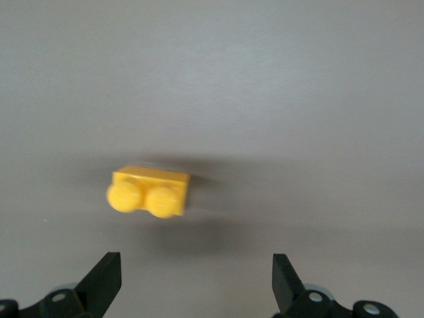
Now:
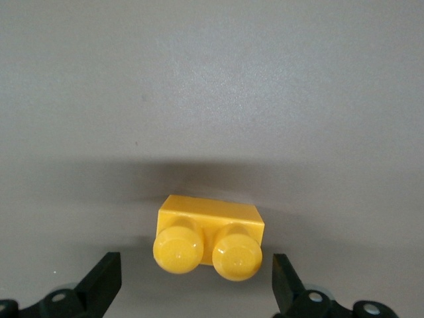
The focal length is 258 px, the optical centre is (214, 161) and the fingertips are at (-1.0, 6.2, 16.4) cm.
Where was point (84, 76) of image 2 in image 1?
[64, 77]
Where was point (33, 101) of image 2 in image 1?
[27, 96]
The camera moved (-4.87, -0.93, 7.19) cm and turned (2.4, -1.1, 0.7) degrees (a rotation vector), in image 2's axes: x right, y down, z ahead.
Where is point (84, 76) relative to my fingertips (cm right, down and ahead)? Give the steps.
In image 1: (64, 77)
Lens distortion: small
Corrected for the turn = (64, 77) rotated by (-2.4, 1.1, -0.7) degrees = (71, 91)
Parallax in y = 91 - 76 = 15 px
Pixels from centre = 91 - 161 = -70 px
Depth = (focal length × move down - pixels from centre × move ahead) / parallax = (258 × (-0.93) - (-70) × 7.19) / 15 = (-239.94 - (-503.3)) / 15 = 263.36 / 15 = 17.6 cm
Right of the camera ≈ -9.0 cm
Down from the camera ≈ -5.9 cm
Offset = (right, down, depth) - fingertips = (-9.0, -5.9, 17.6) - (-1.0, 6.2, 16.4) = (-8.0, -12.1, 1.2) cm
Is that point where the fingertips would close? no
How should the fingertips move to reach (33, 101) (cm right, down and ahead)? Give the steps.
In image 1: (27, 96)
Lens distortion: small
Corrected for the turn = (27, 96) rotated by (-2.4, 1.1, -0.7) degrees = (35, 110)
Parallax in y = 110 - 101 = 9 px, too small to triangulate
Depth by eye ≈ 17.4 cm
Right of the camera ≈ -12.4 cm
Down from the camera ≈ -4.1 cm
Offset = (right, down, depth) - fingertips = (-12.4, -4.1, 17.4) - (-1.0, 6.2, 16.4) = (-11.4, -10.3, 1.0) cm
Is that point where the fingertips would close? no
